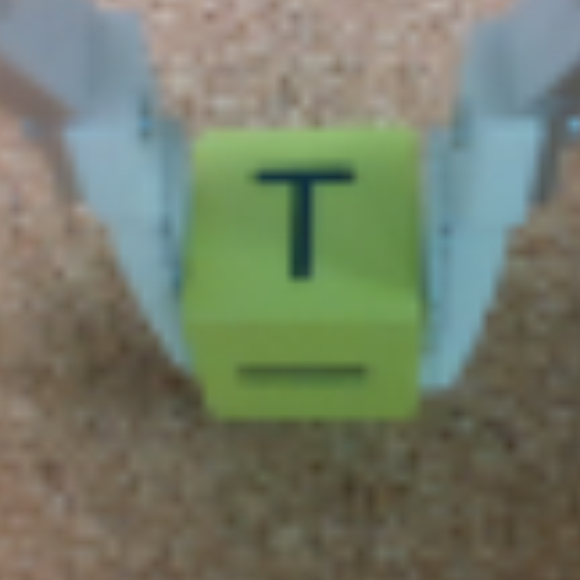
- Locate a yellow block and estimate the distance from the camera (cm).
= (316,263), 17 cm
- Compute the depth of the surface at (263,563) in camera coordinates. Answer in cm. A rough figure will do. Digits only.
= 17
- Ranking the surface at (316,520) and the surface at (230,102) by distance from the camera, which comes out farther?
= surface at (230,102)
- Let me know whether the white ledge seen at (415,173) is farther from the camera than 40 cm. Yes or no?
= not in frame
